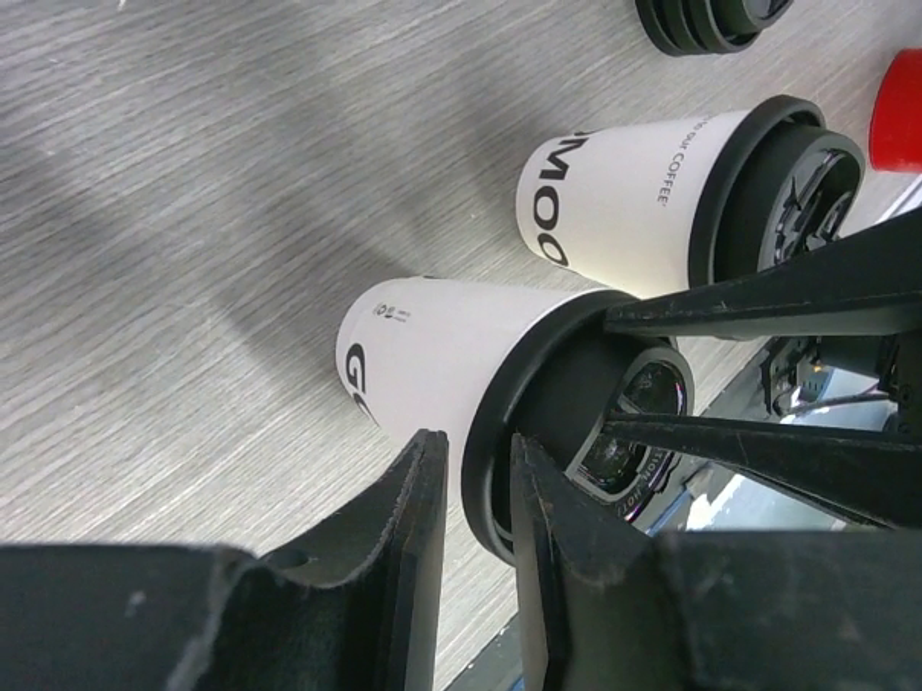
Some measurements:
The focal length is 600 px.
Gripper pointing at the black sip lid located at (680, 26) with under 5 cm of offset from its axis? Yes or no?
No

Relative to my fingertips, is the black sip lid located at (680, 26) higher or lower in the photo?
Higher

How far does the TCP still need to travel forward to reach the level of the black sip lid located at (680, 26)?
0.240 m

